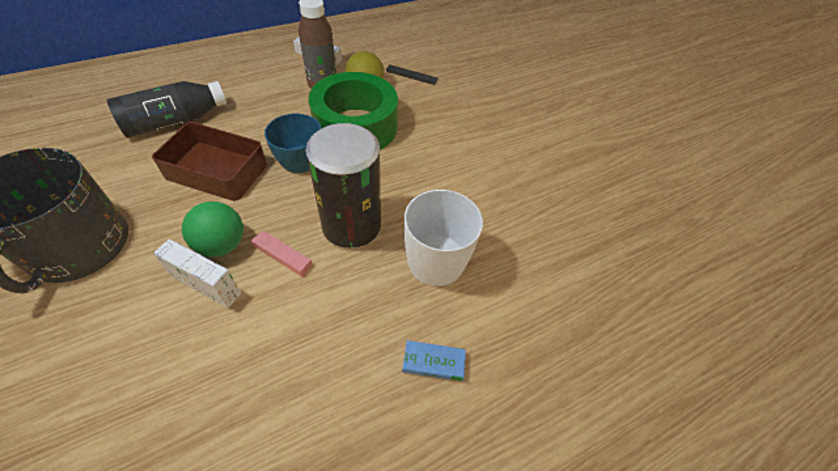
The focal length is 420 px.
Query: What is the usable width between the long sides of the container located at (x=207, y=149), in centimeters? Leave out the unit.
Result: 6.7
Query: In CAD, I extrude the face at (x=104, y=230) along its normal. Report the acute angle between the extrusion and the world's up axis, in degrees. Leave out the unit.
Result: 89
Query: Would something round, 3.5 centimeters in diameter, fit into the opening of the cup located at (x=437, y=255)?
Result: Yes.
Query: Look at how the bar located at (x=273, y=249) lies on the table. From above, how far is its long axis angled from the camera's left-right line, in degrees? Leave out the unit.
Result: 32
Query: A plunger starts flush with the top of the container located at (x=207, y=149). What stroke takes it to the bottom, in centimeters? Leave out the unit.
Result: 3.2
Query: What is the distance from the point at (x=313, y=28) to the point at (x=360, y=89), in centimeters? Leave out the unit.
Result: 9.6
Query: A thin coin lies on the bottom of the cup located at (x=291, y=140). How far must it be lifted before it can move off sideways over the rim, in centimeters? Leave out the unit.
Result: 4.3
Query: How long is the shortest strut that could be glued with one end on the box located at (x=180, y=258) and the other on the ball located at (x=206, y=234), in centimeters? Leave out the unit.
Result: 0.7
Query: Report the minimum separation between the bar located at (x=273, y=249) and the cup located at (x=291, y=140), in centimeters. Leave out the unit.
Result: 9.2
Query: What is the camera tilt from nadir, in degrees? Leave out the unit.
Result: 37
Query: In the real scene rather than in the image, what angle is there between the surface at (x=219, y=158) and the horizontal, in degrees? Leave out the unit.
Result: 0
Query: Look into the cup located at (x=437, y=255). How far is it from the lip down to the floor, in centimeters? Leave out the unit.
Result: 6.7
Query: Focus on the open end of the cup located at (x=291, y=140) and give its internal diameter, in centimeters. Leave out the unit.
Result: 6.3
